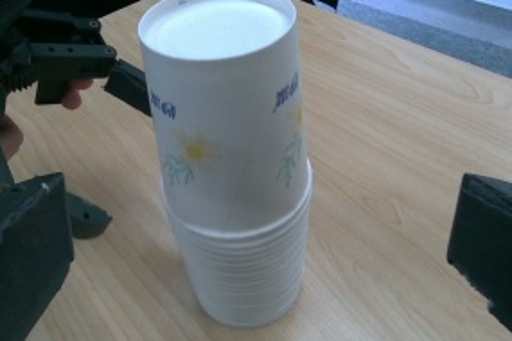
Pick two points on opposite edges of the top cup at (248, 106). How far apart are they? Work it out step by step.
Real span ≈ 5.4 cm
Edge pixels: (152, 114), (301, 102)
Span in the image = √((301 − 152)² + (114 − 102)²) = 149 px
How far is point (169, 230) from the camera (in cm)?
29.4
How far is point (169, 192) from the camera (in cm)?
17.1
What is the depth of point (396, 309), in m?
0.237
